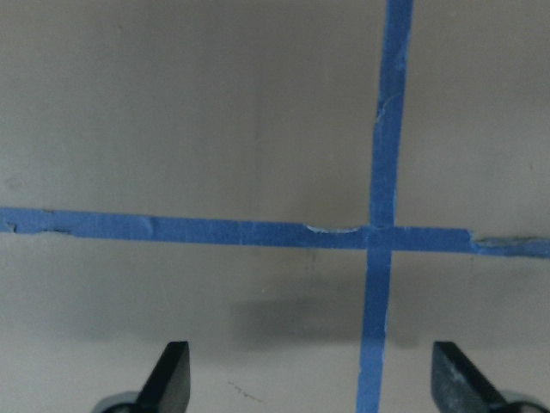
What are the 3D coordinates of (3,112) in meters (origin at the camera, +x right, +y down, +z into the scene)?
(-0.104, -0.036, 0.151)

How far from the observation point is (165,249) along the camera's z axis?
0.160 meters

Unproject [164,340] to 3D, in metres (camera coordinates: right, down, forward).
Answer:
(-0.047, 0.055, 0.165)

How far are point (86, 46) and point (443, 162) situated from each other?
14.3 cm

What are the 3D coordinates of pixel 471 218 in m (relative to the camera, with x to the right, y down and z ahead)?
(0.078, 0.004, 0.160)

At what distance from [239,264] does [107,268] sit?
5.3cm

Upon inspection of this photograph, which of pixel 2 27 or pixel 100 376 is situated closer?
pixel 2 27

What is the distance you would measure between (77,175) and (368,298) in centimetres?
12.5

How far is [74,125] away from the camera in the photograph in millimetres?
152

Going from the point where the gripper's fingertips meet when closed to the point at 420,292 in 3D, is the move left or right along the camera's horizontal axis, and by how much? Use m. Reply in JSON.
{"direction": "right", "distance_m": 0.046}

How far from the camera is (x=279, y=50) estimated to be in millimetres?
149

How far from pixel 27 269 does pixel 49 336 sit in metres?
0.029

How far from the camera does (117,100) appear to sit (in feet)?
0.496

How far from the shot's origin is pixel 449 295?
0.539 ft

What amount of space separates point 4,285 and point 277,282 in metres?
0.110

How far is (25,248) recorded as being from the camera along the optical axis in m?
0.159

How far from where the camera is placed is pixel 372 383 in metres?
0.169

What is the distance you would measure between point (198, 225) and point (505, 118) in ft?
0.417

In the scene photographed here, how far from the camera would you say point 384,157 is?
155 millimetres

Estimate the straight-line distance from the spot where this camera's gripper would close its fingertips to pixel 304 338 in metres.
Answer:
0.007

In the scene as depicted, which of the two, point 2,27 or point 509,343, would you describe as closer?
point 2,27

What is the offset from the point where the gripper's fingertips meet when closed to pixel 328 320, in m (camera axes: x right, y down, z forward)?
(0.009, -0.011, 0.005)

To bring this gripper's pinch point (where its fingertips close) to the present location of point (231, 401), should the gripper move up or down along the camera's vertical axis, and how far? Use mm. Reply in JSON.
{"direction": "down", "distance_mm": 25}

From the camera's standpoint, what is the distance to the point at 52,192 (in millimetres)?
156
